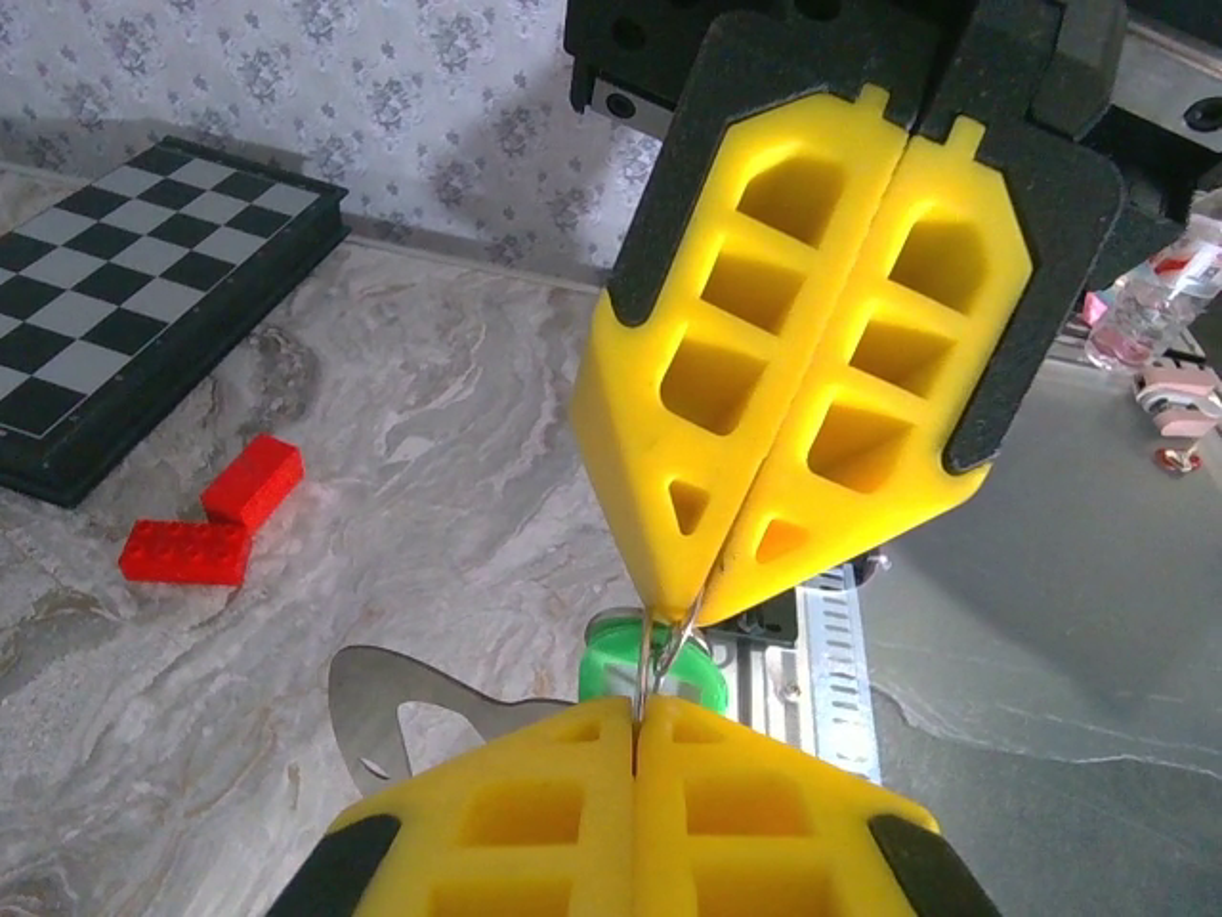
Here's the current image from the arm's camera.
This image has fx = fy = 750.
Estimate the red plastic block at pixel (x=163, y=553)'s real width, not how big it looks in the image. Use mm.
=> 35 millimeters
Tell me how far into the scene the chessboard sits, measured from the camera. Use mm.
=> 544 millimeters
